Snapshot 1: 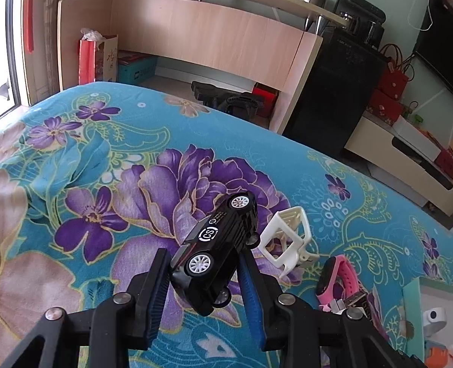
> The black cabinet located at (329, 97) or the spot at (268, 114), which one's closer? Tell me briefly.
Should be the black cabinet located at (329, 97).
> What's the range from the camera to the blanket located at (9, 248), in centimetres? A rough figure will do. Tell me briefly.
The camera is 12 centimetres from the blanket located at (9, 248).
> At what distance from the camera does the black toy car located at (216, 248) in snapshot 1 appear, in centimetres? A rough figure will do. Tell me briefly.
The black toy car located at (216, 248) in snapshot 1 sits about 10 centimetres away.
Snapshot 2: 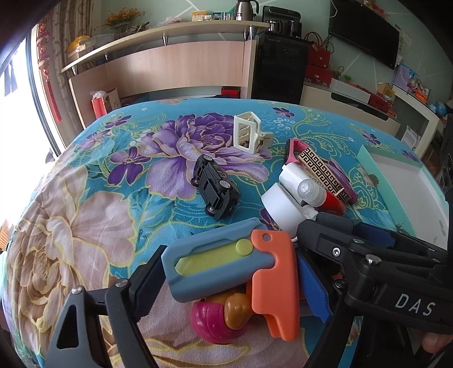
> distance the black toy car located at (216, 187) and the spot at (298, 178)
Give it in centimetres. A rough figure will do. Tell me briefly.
The distance is about 8 centimetres.
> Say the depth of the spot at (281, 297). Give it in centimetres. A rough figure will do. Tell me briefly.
Estimated at 8 centimetres.
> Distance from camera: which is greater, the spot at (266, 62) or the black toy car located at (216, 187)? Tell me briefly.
Looks like the spot at (266, 62).
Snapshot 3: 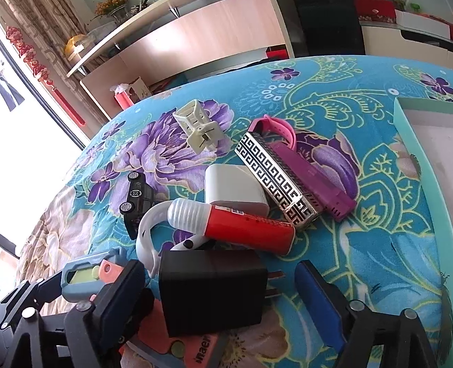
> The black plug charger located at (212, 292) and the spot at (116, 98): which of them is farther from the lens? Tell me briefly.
The spot at (116, 98) lies farther out.
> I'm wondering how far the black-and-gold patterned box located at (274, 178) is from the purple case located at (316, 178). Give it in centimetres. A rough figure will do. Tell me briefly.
They're about 3 centimetres apart.
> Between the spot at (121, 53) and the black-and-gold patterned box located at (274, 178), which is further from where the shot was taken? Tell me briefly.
The spot at (121, 53), by depth.
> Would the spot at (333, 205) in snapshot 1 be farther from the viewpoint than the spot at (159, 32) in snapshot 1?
No
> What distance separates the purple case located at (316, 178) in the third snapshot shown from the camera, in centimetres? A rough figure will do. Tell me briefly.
I'd say 14 centimetres.
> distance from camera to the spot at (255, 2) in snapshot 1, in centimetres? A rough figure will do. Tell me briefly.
About 106 centimetres.
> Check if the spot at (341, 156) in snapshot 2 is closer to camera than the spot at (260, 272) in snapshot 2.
No
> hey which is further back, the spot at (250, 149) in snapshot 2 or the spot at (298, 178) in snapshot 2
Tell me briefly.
It would be the spot at (250, 149) in snapshot 2.
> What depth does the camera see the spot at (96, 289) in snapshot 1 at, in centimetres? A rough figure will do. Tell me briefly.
Maybe 14 centimetres.
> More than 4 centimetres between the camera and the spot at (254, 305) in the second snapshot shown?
Yes
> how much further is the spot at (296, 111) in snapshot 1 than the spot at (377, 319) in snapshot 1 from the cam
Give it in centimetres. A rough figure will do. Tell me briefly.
Roughly 97 centimetres.
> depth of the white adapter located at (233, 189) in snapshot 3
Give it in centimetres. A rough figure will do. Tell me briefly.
I'd say 14 centimetres.
